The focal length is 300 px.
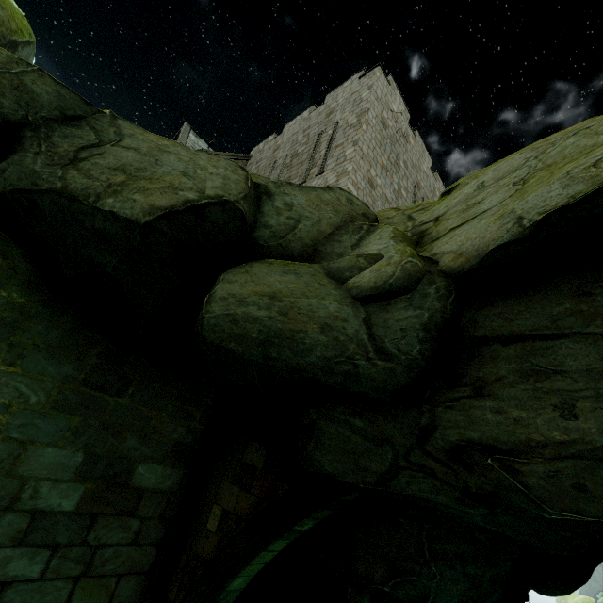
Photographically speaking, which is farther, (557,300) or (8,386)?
(8,386)

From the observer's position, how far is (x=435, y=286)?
4004 mm

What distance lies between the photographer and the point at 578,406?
3.11 metres

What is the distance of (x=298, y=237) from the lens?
17.0 feet

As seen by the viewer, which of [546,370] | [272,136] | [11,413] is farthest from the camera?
[272,136]

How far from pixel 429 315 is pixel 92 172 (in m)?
4.92

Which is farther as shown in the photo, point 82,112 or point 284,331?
point 82,112

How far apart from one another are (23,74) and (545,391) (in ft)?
25.1

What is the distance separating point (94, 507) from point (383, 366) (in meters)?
5.36

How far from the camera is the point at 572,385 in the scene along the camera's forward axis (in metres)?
3.20

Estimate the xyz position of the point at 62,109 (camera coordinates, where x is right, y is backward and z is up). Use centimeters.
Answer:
(-344, -434, 276)

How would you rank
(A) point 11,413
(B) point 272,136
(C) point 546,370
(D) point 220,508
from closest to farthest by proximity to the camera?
(C) point 546,370, (A) point 11,413, (D) point 220,508, (B) point 272,136

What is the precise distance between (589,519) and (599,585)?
102046 millimetres

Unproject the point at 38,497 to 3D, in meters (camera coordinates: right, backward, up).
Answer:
(-3.99, -4.57, -2.96)

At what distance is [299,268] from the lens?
15.3ft

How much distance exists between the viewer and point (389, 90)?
14531 millimetres

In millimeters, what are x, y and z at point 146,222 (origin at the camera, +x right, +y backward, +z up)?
(-2029, -3947, 1030)

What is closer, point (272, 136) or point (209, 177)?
point (209, 177)

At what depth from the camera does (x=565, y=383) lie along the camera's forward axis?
3244 mm

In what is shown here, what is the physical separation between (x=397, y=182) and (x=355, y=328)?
39.2 feet

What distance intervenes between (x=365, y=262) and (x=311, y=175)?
9502mm

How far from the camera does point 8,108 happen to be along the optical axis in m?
3.98

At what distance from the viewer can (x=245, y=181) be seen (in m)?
4.76
